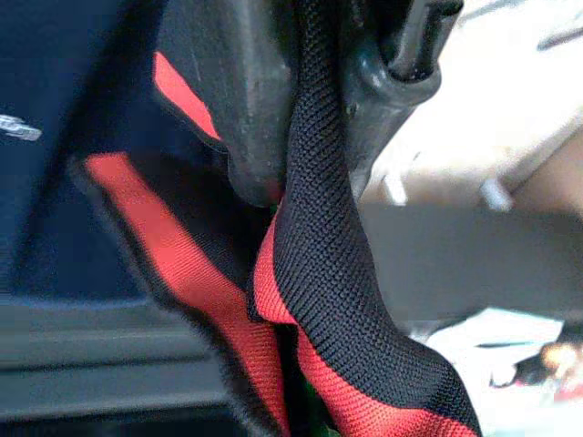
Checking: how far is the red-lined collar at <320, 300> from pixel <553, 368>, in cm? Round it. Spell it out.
one hundred twenty-five centimetres

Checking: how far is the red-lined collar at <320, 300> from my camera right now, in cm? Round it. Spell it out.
six centimetres

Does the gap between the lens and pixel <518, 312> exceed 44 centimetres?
yes

